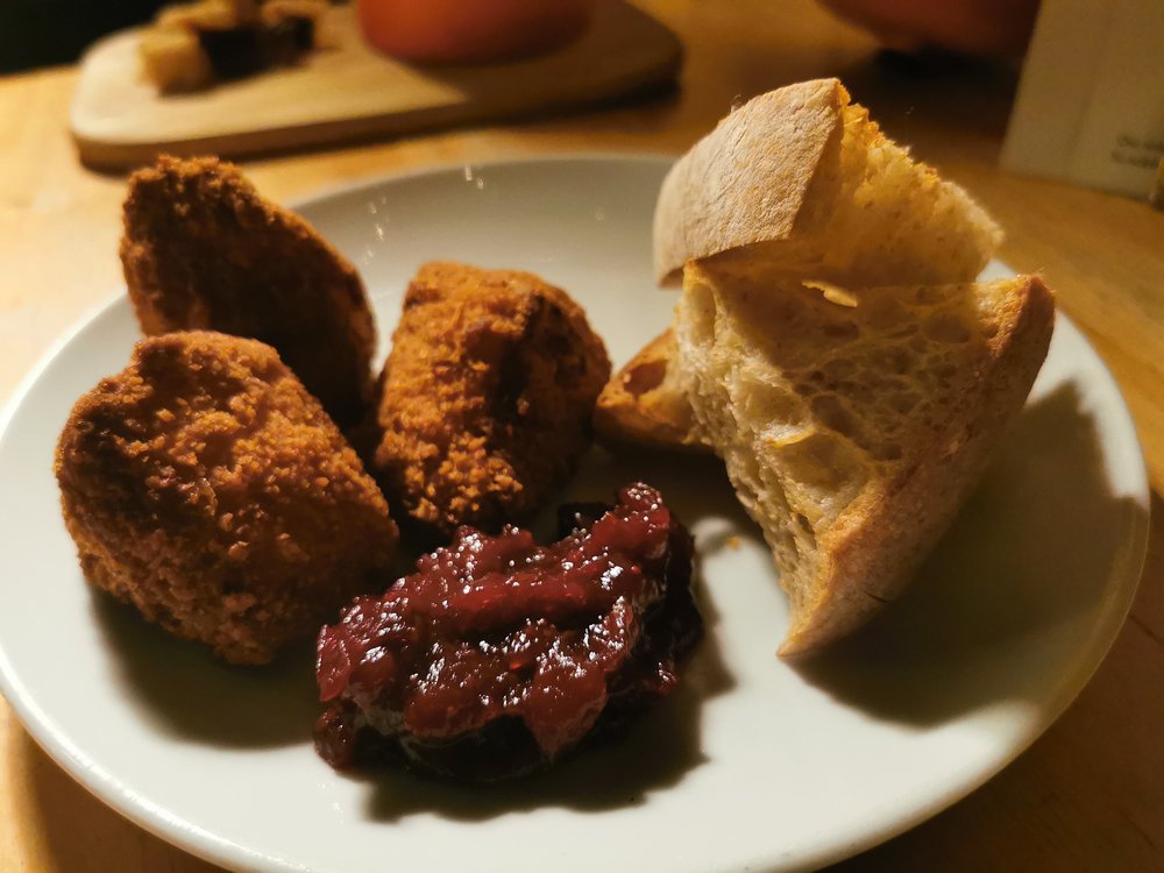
What's the z-distance of the red fruit jam dollop near (511, 645) from the camera? Reply in plain English.

The z-distance from the camera to the red fruit jam dollop near (511, 645) is 0.198 m.

camera to the fried camembert piece near (219, 497) distance pls
Reply in plain English.

The fried camembert piece near (219, 497) lies at roughly 0.206 m from the camera.

Can you estimate how far the fried camembert piece near (219, 497) is from the red fruit jam dollop near (511, 645)? Reply in plain English.

The 3D distance between the red fruit jam dollop near (511, 645) and the fried camembert piece near (219, 497) comes to 0.049 m.

between the spot at pixel (636, 428) and the spot at pixel (1150, 724) which is further from camera
Reply in plain English.

Measured from the camera, the farther of the spot at pixel (636, 428) and the spot at pixel (1150, 724) is the spot at pixel (636, 428).

please estimate depth for the spot at pixel (476, 568)
Reply in plain English.

The depth at the spot at pixel (476, 568) is 0.208 m.

